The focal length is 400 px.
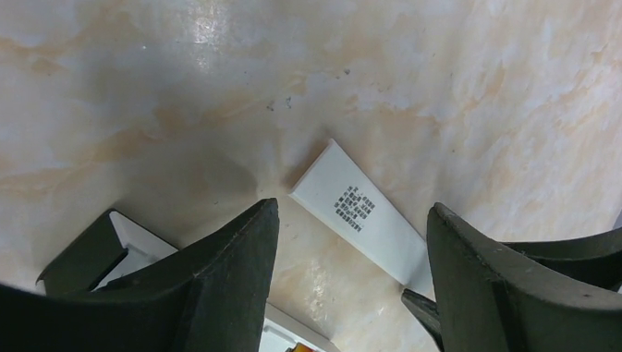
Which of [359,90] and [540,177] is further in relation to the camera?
[540,177]

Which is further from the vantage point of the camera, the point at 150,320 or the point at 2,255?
the point at 2,255

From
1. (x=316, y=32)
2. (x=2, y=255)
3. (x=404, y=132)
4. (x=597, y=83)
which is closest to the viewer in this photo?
(x=2, y=255)

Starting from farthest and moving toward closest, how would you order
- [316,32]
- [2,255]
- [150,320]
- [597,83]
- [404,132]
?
[597,83] → [404,132] → [316,32] → [2,255] → [150,320]

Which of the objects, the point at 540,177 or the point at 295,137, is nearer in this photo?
the point at 295,137

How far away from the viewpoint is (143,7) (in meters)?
0.110

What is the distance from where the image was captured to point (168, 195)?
0.450 feet

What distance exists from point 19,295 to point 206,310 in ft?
0.138

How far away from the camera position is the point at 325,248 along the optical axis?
193mm

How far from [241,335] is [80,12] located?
0.091 m

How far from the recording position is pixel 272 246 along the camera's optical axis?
14.1 cm

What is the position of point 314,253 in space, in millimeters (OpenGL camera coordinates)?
(2, -36, -190)

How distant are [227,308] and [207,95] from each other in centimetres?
6.8

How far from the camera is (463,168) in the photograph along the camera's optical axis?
0.776 ft

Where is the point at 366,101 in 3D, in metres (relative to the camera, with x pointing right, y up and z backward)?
(0.024, 0.032, -0.169)

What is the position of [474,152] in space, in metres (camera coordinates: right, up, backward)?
(0.101, 0.014, -0.237)

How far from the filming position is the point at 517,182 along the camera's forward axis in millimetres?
289

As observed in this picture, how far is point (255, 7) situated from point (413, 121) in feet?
0.321

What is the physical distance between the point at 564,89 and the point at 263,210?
0.257m

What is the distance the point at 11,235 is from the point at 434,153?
180 mm

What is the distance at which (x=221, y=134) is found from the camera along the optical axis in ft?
0.454

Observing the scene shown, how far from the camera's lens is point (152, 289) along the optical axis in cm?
7.3

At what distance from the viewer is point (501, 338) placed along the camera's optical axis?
0.238ft
